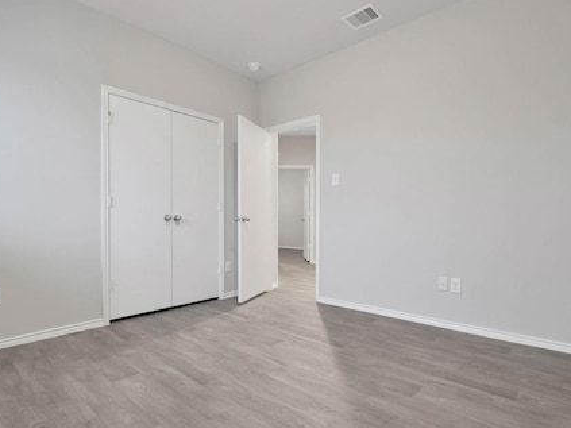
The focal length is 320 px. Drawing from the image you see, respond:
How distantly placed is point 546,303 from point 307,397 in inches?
74.3

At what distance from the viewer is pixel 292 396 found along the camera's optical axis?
1654 mm

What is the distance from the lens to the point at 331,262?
3465 millimetres

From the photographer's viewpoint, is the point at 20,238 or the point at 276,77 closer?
the point at 20,238

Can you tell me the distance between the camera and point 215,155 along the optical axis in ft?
12.0

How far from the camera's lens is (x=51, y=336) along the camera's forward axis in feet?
7.80

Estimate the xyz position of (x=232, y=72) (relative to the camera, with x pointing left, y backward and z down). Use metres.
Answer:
(0.64, -3.89, -1.69)

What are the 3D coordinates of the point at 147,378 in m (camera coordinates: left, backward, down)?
(0.80, -1.81, 0.95)

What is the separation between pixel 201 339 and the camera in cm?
241

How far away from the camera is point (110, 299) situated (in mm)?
2727

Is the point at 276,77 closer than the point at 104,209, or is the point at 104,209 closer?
the point at 104,209

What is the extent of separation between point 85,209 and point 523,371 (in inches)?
129

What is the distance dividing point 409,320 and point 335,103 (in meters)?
2.27

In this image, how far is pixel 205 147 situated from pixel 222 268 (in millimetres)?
1362

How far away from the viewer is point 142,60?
118 inches

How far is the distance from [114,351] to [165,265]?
1.07 meters

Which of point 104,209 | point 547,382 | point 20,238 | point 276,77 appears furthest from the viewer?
point 276,77

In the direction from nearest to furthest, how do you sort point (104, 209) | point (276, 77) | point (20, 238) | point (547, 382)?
1. point (547, 382)
2. point (20, 238)
3. point (104, 209)
4. point (276, 77)

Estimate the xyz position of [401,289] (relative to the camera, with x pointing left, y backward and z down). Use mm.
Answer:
(-1050, -2997, 696)

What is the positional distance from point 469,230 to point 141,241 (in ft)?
9.33

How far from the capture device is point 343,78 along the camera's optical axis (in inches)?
135

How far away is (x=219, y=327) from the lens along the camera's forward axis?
2.70 m

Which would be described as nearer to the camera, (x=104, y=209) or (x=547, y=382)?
(x=547, y=382)
